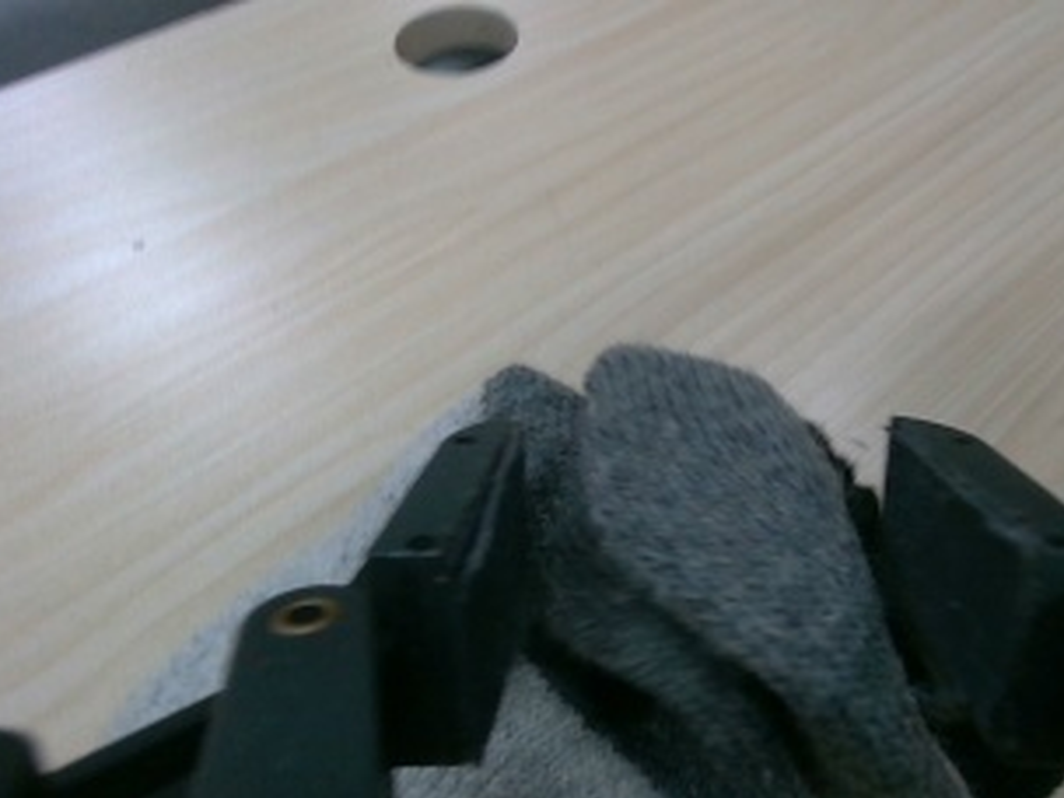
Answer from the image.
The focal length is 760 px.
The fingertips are 77 mm off the table.
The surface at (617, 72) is 0 mm above the table.
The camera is 176 mm above the table.
